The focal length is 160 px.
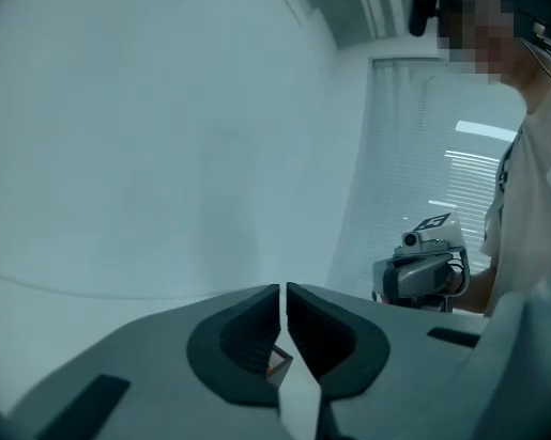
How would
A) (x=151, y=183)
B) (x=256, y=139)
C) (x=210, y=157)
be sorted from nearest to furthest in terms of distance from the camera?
(x=151, y=183), (x=210, y=157), (x=256, y=139)

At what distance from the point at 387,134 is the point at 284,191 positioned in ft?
2.137

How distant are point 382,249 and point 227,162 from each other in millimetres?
757

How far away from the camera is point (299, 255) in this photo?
2.805 feet

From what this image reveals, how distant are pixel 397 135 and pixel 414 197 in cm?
34.9

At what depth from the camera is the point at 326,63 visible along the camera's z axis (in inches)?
33.19

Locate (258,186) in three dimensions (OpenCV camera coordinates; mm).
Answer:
(-73, -143, 671)

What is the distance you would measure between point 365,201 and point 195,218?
2.445 ft

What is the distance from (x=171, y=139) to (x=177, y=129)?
0.032 meters

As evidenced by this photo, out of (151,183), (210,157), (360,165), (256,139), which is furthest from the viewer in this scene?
(360,165)

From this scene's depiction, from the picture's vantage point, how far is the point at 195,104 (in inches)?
14.78

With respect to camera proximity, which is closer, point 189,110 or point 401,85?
point 189,110

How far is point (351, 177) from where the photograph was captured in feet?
2.499

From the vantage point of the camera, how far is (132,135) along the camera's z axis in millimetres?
284

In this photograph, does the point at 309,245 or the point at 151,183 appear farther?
the point at 309,245

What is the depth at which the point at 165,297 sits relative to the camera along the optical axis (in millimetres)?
466

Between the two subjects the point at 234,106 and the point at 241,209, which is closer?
the point at 234,106

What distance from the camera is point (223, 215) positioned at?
1.886ft

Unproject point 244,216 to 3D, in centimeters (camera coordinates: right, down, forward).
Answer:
(-12.8, -1.4, 65.8)

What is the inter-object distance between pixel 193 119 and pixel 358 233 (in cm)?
81.6

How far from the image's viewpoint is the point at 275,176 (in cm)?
73.7

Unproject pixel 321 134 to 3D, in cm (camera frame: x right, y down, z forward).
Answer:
(28.6, -52.9, 89.2)

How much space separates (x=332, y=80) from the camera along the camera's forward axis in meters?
0.913
